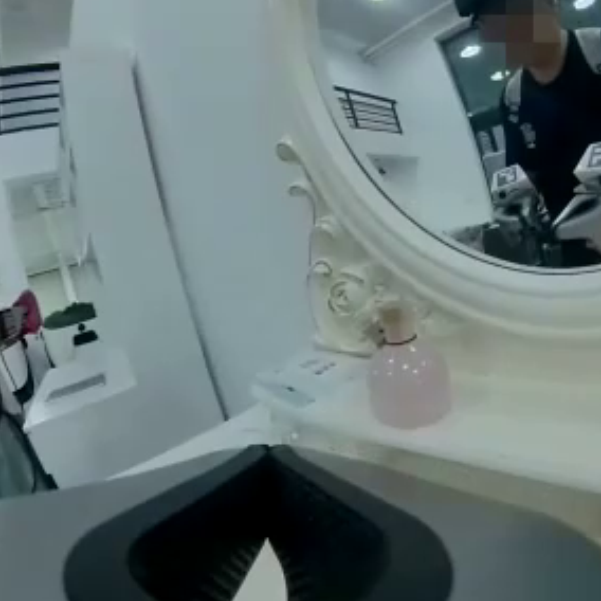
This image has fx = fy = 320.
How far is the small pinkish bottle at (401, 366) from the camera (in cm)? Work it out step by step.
Actual size ~ 6.6 cm
Edge pixels: (371, 366), (445, 366)
Apparent size = 445 - 371 = 74 px
Distance = focal length * actual size / apparent size = 320 * 6.6 / 74 = 28.5 cm
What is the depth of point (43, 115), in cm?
257.7
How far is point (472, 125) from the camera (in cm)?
26.8
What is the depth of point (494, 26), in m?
0.215
